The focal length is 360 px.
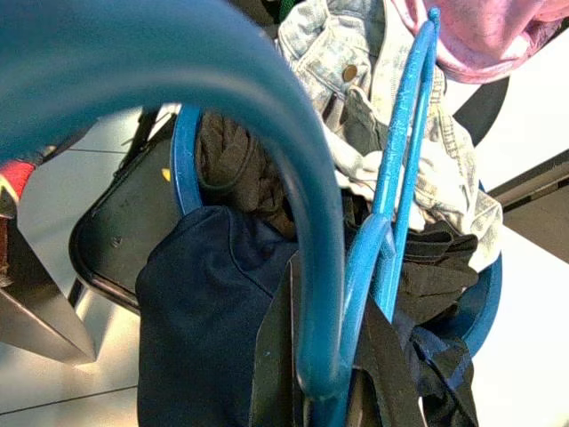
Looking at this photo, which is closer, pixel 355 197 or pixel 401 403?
pixel 401 403

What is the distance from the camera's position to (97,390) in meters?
0.72

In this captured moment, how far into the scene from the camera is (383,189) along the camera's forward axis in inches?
4.22

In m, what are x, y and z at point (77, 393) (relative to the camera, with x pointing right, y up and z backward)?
(-0.401, -0.361, -0.702)

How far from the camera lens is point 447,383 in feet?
0.79

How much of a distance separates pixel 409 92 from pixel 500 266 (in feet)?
0.97

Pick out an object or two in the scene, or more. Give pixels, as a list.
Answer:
- blue plastic hanger (391, 178)

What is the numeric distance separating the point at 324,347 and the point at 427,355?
0.22 meters

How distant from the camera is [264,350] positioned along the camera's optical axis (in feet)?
0.24

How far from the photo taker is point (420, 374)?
236 mm

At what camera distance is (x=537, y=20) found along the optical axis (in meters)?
0.34

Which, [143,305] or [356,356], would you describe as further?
[143,305]

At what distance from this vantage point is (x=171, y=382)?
0.711ft

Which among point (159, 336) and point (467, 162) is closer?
point (159, 336)

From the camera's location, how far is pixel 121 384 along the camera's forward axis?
73.7cm

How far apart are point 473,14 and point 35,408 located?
0.91m

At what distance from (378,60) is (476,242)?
0.19 meters

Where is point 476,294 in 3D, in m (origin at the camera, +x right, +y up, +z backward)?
(0.182, -0.079, -0.334)
